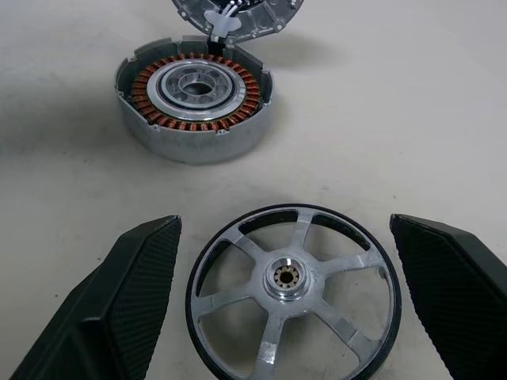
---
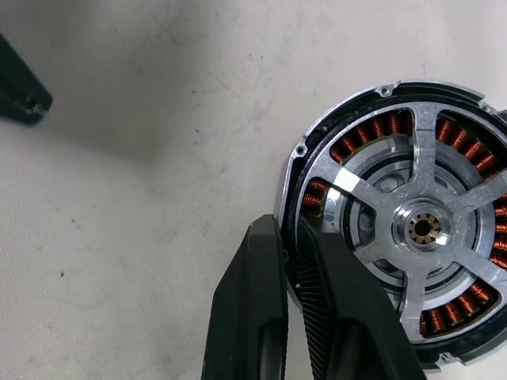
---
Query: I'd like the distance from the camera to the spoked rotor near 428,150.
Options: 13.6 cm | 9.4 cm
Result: 9.4 cm
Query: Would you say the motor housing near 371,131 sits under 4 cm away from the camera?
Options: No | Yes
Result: No
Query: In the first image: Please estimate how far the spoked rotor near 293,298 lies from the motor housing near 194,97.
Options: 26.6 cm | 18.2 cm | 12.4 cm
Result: 12.4 cm
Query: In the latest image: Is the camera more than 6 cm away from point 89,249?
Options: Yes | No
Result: Yes
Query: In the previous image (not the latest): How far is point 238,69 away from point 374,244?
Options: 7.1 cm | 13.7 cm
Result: 13.7 cm
